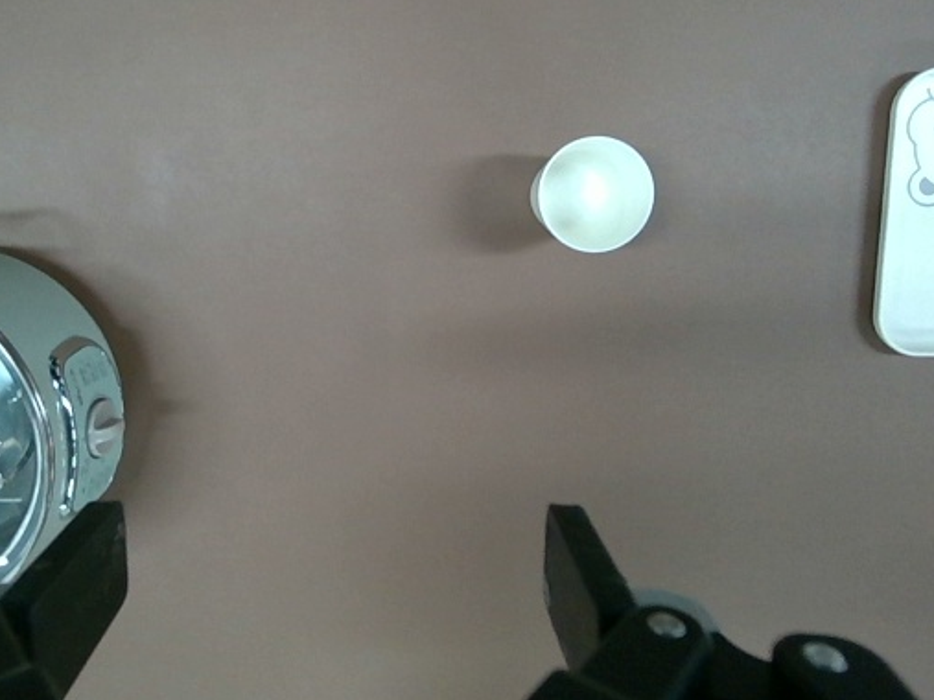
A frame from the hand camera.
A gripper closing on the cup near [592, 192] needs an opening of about 8.0 cm.
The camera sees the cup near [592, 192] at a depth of 50.9 cm.
